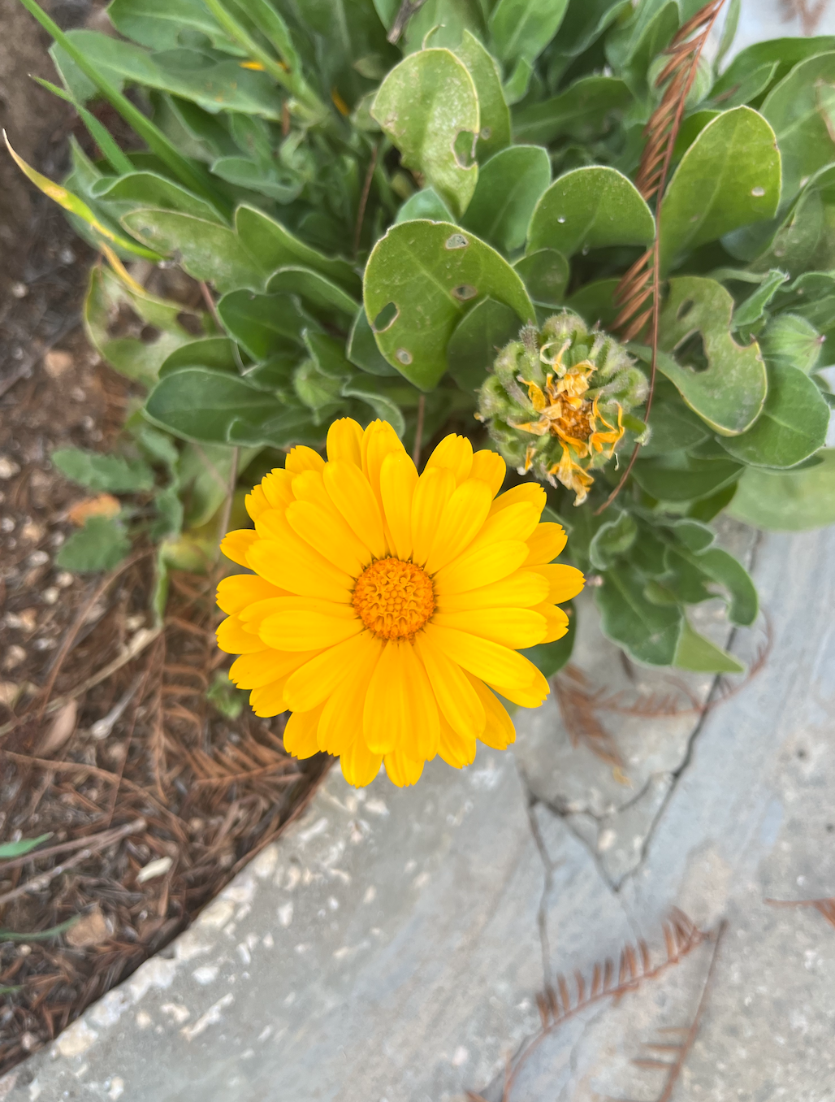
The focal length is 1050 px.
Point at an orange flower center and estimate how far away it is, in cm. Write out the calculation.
Position in the image: (393, 598)
Endpoints: (365, 570), (421, 627)
Apparent size = √((421 − 365)² + (627 − 570)²) = 80 px
Real size ≈ 1.5 cm
Depth = focal length × real size ÷ apparent size = 1050 × 1.5 ÷ 80 = 19.7 cm
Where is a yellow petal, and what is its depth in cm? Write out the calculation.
Position in the image: (400, 705)
Endpoints: (395, 641), (404, 752)
Apparent size = √((404 − 395)² + (752 − 641)²) = 111 px
Real size ≈ 2.0 cm
Depth = focal length × real size ÷ apparent size = 1050 × 2.0 ÷ 111 = 18.9 cm
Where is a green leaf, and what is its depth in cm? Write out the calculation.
Position in the image: (432, 292)
Endpoints: (379, 347), (482, 241)
Apparent size = √((482 − 379)² + (347 − 241)²) = 148 px
Real size ≈ 2.7 cm
Depth = focal length × real size ÷ apparent size = 1050 × 2.7 ÷ 148 = 19.2 cm
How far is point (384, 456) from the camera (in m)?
0.18
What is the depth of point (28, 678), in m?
0.26
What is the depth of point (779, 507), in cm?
24.6
